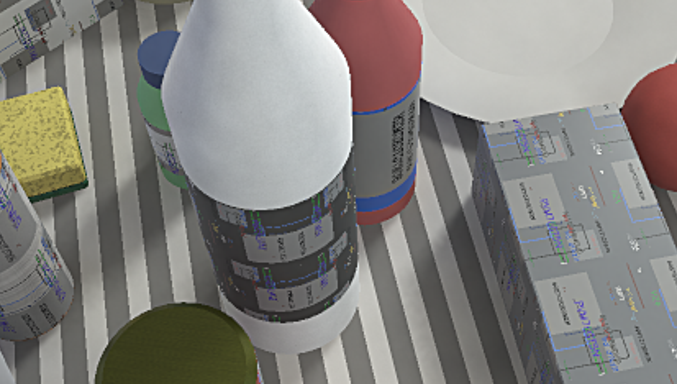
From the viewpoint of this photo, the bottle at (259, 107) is 373 mm away.
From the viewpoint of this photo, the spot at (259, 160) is 386 mm away.
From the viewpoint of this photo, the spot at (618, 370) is 457 mm away.
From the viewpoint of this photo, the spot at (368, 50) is 466 mm away.
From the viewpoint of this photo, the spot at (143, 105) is 547 mm away.
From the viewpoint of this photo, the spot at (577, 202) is 506 mm away.
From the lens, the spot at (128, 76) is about 650 mm away.
